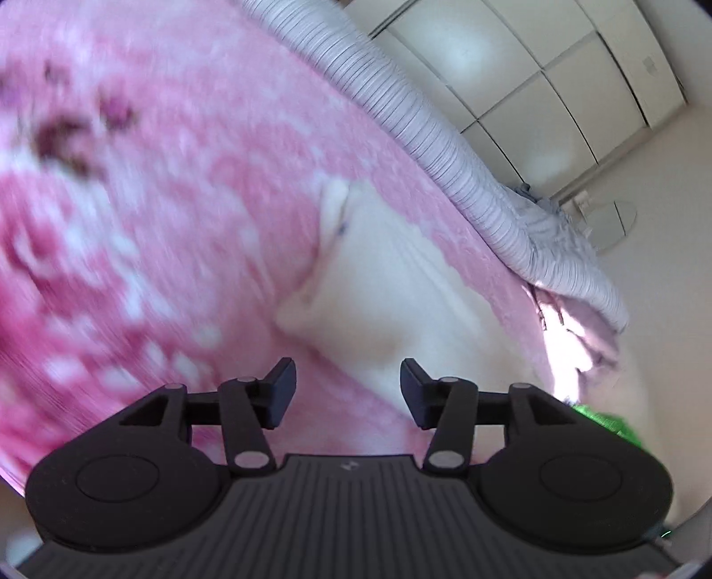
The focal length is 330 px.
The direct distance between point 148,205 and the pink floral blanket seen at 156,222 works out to 1.4 cm.
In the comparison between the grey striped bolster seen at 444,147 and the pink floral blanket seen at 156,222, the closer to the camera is the pink floral blanket.
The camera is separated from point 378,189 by 50.6 cm.
